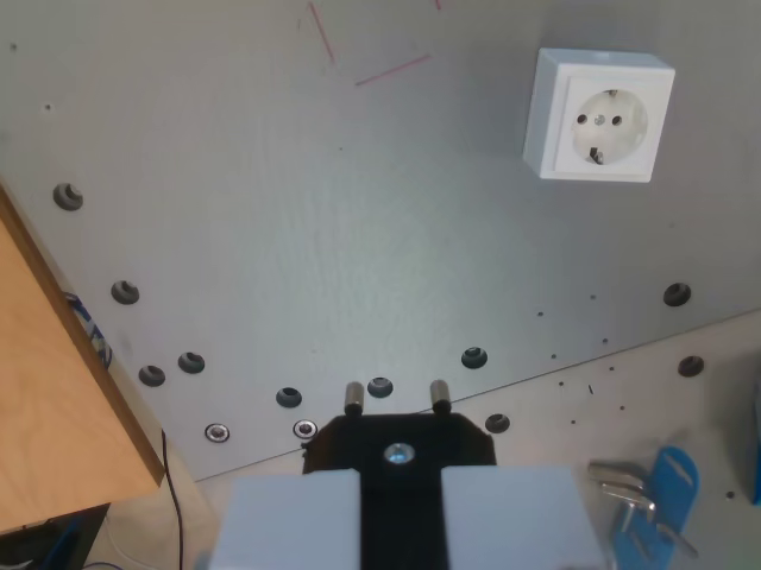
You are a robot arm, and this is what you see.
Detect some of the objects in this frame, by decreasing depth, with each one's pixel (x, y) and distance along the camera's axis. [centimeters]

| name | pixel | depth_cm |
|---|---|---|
| wooden board | [70, 442] | 54.0 |
| blue hex key holder | [673, 483] | 53.2 |
| white power socket | [595, 115] | 39.3 |

